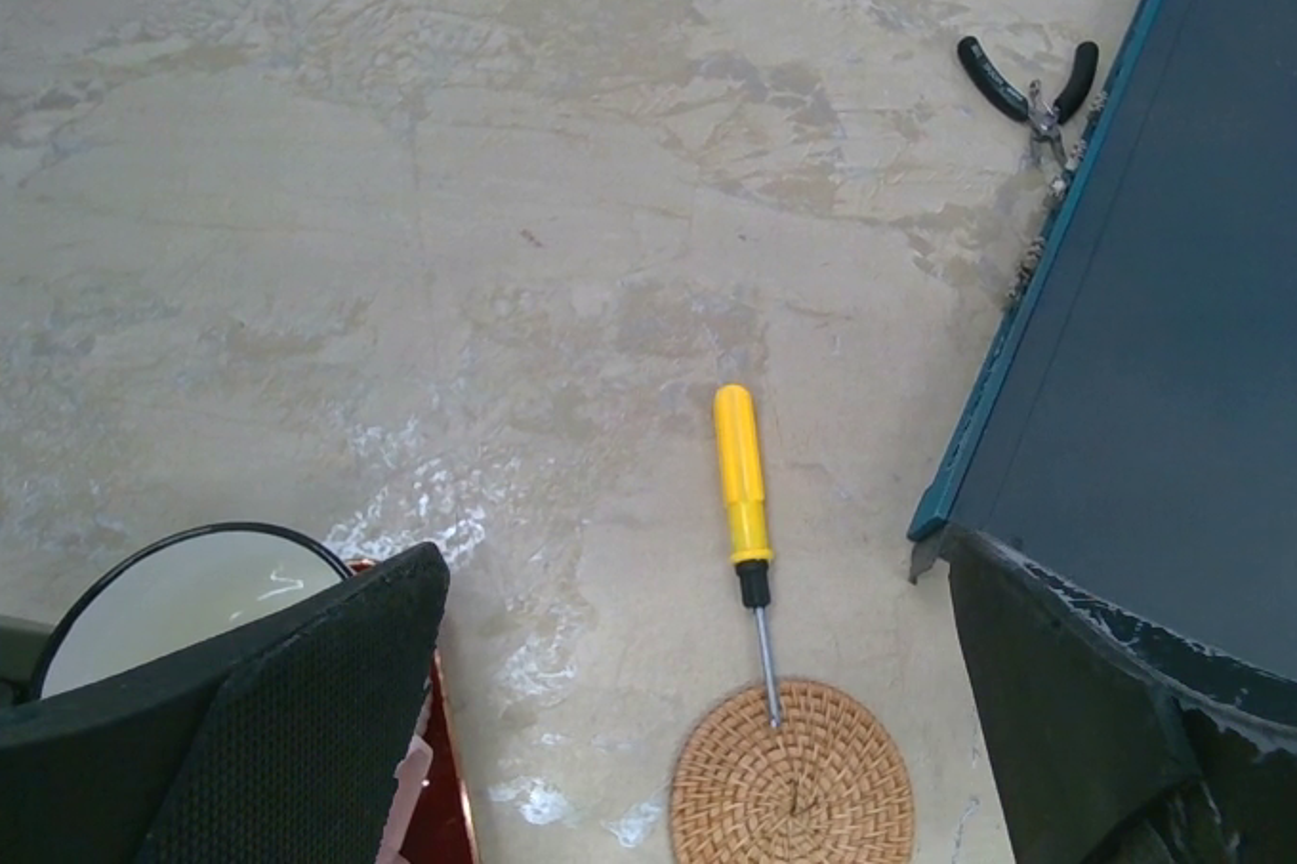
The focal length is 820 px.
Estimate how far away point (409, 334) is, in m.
0.377
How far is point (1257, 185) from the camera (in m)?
0.413
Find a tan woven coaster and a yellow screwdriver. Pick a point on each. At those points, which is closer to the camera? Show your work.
Tan woven coaster: at (792, 792), depth ≈ 32.3 cm
Yellow screwdriver: at (731, 405), depth ≈ 36.8 cm
Comparison: 32.3 < 36.8
Answer: tan woven coaster
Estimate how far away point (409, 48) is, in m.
0.434
